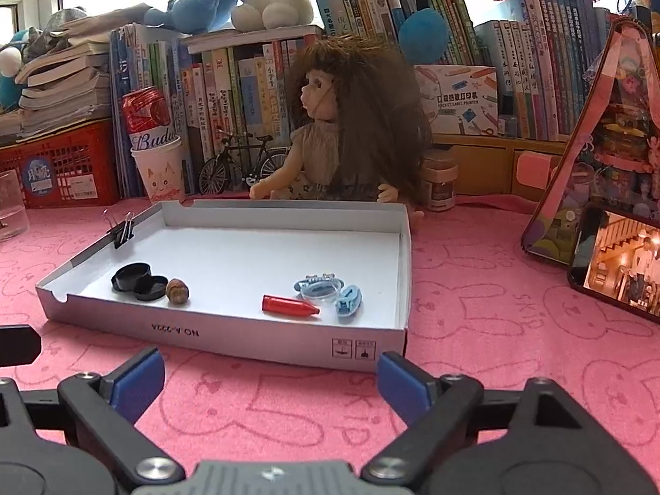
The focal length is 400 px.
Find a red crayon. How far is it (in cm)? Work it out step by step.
Location: (274, 304)
Opposite edges: (262, 302), (319, 311)
Apparent size = sqrt((319 - 262)**2 + (311 - 302)**2) = 58 px
Physical size ~ 4.4 cm
Depth = focal length * physical size / apparent size = 400 * 4.4 / 58 = 30.3 cm
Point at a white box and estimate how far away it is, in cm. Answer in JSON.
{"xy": [235, 252], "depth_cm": 41.1}
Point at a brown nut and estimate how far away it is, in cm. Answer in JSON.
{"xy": [176, 290], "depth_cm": 31.9}
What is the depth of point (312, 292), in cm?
31.3
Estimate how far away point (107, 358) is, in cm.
26.6
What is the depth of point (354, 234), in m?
0.42
